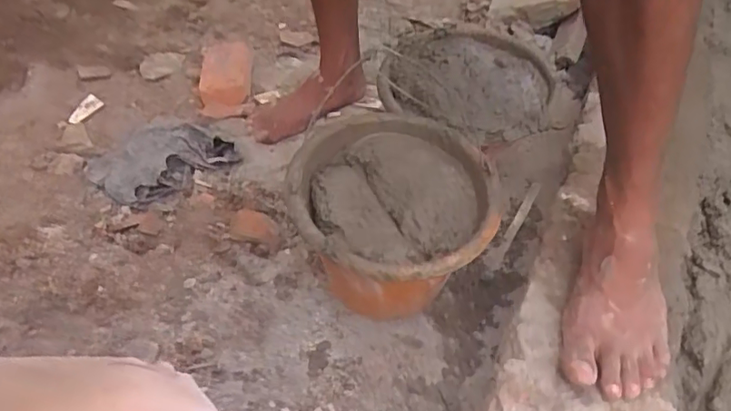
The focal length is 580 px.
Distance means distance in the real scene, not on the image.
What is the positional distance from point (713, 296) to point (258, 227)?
0.579 metres

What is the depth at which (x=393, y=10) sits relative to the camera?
47.76 inches

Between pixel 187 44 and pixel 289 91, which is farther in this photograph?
pixel 187 44

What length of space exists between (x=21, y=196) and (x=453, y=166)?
2.050 ft

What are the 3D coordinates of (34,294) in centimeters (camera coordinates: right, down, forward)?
(-41.1, 11.1, 74.2)

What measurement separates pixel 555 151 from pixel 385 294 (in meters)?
0.448

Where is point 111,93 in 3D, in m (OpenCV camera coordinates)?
(-0.431, -0.189, 1.009)

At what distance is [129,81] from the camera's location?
3.378 feet

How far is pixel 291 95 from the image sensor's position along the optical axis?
1008 millimetres

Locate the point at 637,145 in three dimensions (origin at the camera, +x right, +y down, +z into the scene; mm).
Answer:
(262, -58, 548)

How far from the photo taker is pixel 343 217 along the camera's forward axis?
2.162 ft

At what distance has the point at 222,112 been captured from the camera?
985mm

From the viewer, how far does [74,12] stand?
1153mm

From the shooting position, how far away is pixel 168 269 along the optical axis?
0.764 meters

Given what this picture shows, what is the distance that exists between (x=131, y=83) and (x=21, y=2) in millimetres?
339

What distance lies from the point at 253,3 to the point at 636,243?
0.945m

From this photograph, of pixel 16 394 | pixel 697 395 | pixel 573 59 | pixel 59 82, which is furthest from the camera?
pixel 573 59

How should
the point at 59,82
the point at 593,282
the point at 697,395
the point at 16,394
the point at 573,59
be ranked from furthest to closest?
the point at 573,59 → the point at 59,82 → the point at 697,395 → the point at 593,282 → the point at 16,394

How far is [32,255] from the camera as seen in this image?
77.7 cm

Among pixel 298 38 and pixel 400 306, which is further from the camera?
pixel 298 38

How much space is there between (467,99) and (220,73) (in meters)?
0.454

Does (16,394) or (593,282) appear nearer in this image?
(16,394)

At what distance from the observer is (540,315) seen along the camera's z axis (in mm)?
572
